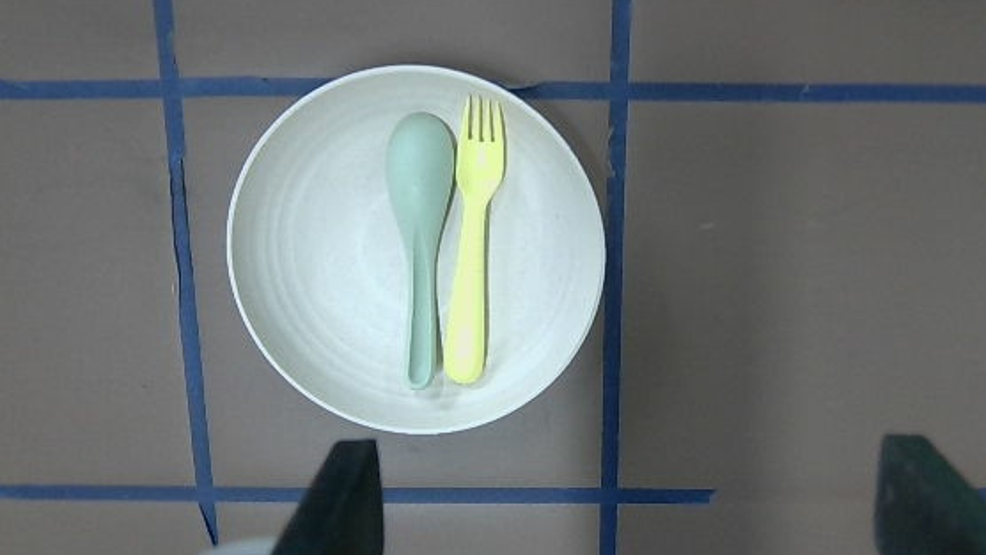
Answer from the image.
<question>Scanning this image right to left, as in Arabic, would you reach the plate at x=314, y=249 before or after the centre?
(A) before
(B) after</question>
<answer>(B) after</answer>
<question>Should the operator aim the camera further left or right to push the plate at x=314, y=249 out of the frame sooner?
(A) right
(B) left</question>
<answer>(A) right</answer>
